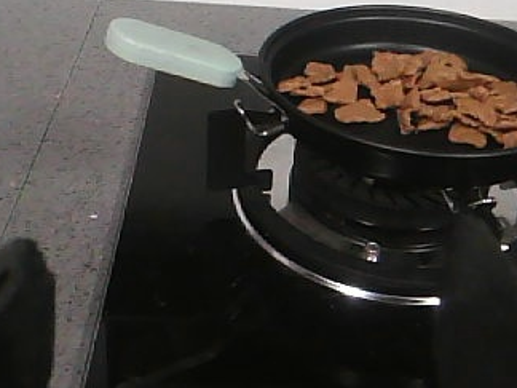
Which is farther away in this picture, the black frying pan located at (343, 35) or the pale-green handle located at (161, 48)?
the black frying pan
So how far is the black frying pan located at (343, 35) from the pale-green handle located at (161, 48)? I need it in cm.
15.3 centimeters
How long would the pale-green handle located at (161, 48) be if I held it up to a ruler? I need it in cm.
6.3 centimeters
